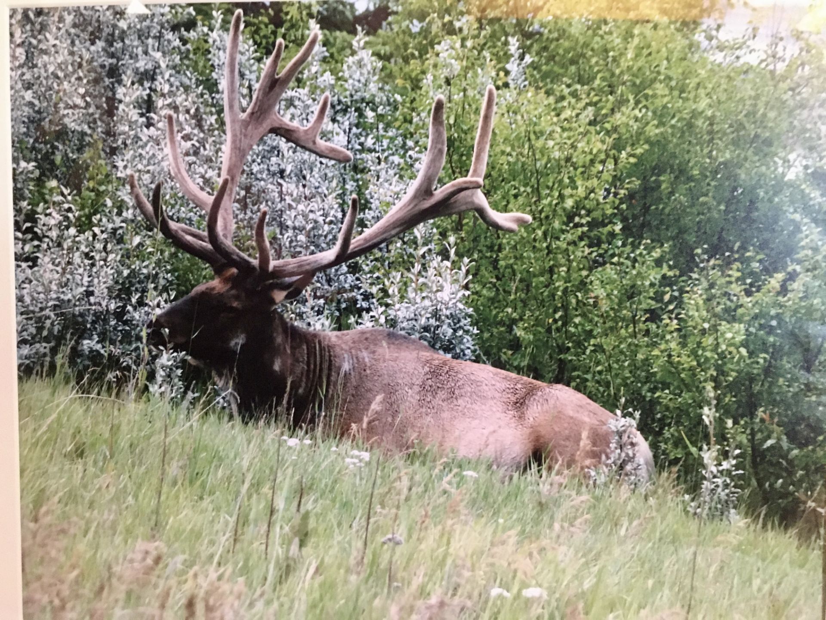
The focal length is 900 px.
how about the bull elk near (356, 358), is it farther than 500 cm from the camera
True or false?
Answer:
False.
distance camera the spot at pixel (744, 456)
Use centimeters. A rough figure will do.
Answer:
313 cm.
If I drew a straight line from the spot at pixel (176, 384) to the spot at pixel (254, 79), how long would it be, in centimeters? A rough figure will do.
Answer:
119 cm.
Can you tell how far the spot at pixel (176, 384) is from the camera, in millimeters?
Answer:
3430 mm.
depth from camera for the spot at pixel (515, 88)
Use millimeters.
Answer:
3227 mm.
